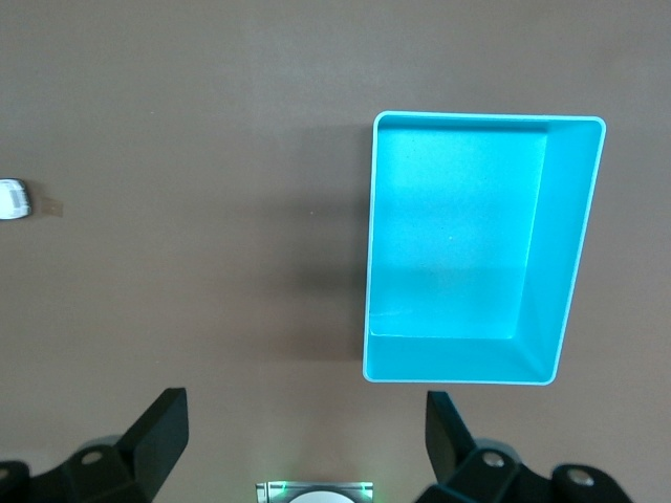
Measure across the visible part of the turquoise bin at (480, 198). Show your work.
Physical size: about 25.3 cm
Edges: (369, 244), (580, 253)
Apparent size = sqrt((580 - 369)^2 + (253 - 244)^2) = 211 px
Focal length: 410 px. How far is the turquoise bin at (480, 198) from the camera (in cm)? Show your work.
Distance from the camera = focal length * physical size / apparent size = 410 * 25.3 / 211 = 49.2 cm
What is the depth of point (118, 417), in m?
0.647
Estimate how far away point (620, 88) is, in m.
0.497
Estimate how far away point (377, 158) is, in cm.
52.5
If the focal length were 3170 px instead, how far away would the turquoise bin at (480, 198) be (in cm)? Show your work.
Distance from the camera = focal length * physical size / apparent size = 3170 * 25.3 / 211 = 380.1 cm
